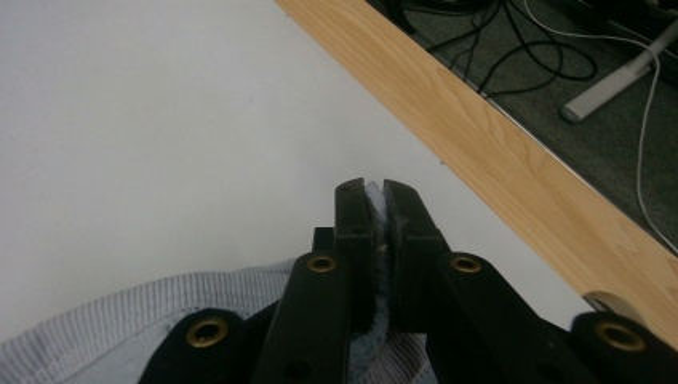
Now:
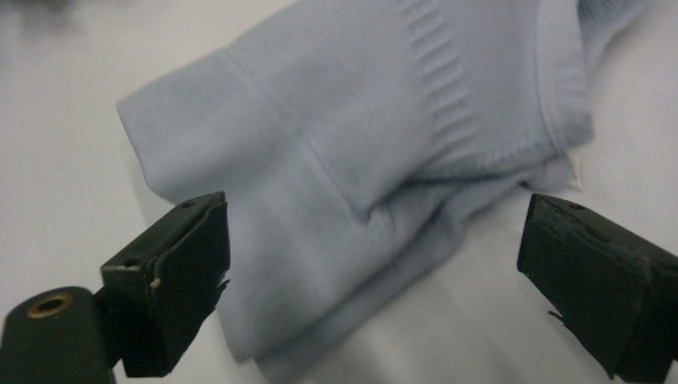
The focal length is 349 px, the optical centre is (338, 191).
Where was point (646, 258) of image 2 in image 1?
on the gripper
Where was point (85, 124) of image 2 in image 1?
out of view
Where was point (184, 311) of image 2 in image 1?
on the gripper
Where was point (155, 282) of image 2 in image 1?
on the gripper
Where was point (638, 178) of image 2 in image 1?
out of view
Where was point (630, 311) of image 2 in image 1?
on the gripper
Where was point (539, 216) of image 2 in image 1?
on the gripper
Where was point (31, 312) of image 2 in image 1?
on the gripper
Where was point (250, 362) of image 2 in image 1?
out of view
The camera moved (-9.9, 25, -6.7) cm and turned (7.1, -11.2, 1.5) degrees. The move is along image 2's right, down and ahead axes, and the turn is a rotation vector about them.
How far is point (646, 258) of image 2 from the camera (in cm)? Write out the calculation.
In image 1: it moves with the camera, so can't triangulate
Depth ≈ 6.0 cm
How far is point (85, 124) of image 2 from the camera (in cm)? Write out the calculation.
In image 1: out of view, so can't triangulate
Depth ≈ 20.5 cm
